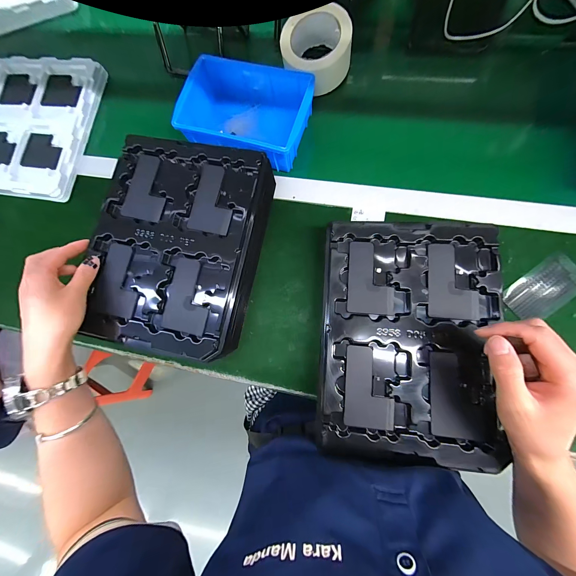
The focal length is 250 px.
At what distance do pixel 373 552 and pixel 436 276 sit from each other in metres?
0.281

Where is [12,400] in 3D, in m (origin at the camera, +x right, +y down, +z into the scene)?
(-0.276, 0.113, 0.249)

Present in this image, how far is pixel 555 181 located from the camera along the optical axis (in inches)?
15.51

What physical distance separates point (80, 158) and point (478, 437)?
75.7cm

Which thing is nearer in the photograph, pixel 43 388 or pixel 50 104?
pixel 43 388

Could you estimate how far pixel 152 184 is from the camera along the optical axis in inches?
14.11

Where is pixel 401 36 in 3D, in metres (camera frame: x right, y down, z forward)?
(0.217, -0.481, 0.475)

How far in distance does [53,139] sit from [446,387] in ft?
2.532

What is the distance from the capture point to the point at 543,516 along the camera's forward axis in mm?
253

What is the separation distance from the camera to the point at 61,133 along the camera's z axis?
470mm

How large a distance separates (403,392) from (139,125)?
26.62 inches

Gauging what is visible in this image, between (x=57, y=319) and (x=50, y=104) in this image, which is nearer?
(x=57, y=319)

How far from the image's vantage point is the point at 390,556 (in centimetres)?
17.4

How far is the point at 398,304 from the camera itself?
12.52 inches

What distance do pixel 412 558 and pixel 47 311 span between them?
0.399 m

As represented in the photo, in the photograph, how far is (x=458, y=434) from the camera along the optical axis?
0.948 feet

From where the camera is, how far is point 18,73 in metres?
0.498

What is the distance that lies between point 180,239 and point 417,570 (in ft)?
1.254

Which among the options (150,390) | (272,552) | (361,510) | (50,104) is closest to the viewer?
(272,552)

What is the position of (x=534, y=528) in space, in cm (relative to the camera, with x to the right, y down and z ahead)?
(26.8, 26.2, 27.0)

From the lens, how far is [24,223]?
1.535 ft

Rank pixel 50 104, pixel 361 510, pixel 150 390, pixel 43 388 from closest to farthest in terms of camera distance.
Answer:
1. pixel 361 510
2. pixel 43 388
3. pixel 50 104
4. pixel 150 390

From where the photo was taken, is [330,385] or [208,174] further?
[208,174]
